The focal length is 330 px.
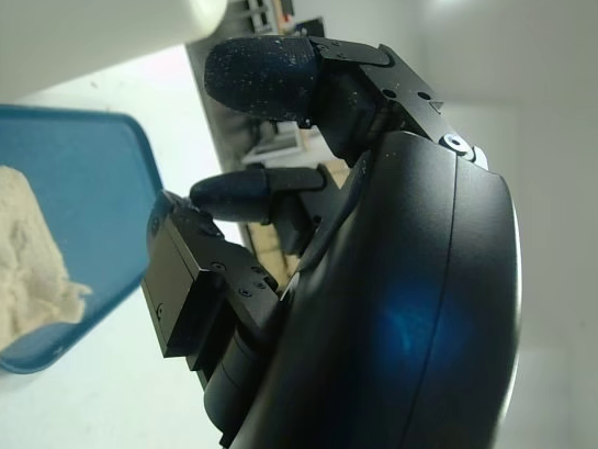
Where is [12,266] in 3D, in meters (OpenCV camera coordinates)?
(-0.162, 0.024, 0.180)

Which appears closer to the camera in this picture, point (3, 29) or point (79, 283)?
point (3, 29)

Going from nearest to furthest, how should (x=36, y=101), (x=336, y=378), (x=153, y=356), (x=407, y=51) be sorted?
(x=336, y=378) → (x=36, y=101) → (x=153, y=356) → (x=407, y=51)

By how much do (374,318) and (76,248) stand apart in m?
0.28

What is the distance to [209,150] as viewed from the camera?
0.61m

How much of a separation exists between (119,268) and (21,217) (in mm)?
125

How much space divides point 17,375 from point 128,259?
0.13 metres

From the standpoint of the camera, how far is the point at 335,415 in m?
0.05

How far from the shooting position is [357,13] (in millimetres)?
4017

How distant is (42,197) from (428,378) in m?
0.28

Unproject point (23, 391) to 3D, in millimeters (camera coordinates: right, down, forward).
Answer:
(-179, 109, 209)

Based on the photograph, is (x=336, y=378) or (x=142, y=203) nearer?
(x=336, y=378)

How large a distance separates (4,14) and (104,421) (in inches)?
11.55

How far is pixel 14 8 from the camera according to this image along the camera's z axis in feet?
0.48

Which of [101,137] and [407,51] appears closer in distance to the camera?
[101,137]

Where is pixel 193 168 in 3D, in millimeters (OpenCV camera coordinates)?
(-170, -90, 521)

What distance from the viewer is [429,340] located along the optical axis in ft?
0.18

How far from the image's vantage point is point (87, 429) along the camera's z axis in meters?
0.25

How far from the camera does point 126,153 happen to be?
13.56 inches

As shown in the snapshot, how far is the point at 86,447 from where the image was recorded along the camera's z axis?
0.817 ft

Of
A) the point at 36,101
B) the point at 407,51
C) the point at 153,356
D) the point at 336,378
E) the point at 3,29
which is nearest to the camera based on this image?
the point at 336,378

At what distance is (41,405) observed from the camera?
0.719 ft

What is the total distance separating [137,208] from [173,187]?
0.10 meters
